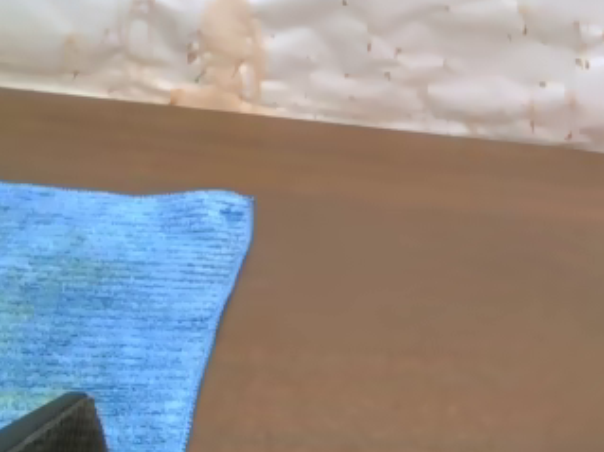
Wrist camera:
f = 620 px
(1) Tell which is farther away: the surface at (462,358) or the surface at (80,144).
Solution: The surface at (80,144) is deeper.
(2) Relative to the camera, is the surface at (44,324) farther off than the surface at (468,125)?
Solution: No.
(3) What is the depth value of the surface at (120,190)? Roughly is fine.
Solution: Estimated at 48 cm.
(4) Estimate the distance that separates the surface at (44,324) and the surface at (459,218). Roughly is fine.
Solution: Around 29 cm, point to point.
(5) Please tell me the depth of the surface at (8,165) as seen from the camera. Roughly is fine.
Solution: It's about 50 cm away.
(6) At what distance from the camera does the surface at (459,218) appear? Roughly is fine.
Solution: Roughly 48 cm from the viewpoint.
